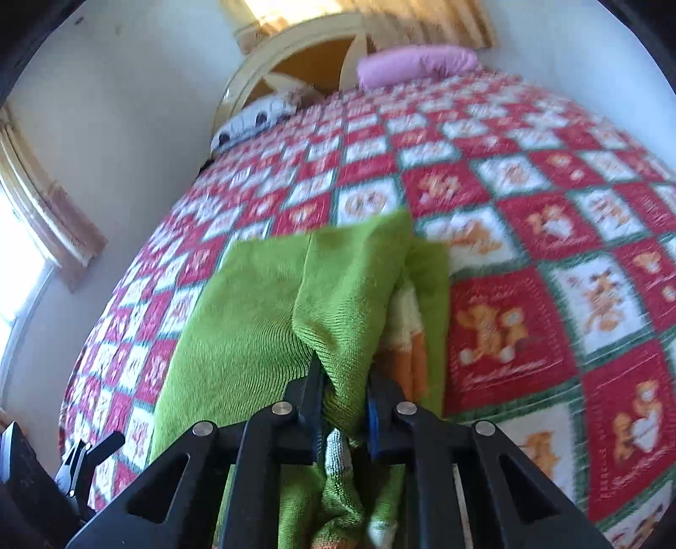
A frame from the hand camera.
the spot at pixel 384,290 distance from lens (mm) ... 140
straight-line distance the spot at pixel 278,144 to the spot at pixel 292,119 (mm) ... 415
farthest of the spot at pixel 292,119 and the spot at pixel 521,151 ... spot at pixel 292,119
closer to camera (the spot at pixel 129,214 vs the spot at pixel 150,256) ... spot at pixel 150,256
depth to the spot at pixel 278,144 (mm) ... 716
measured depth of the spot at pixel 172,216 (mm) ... 788
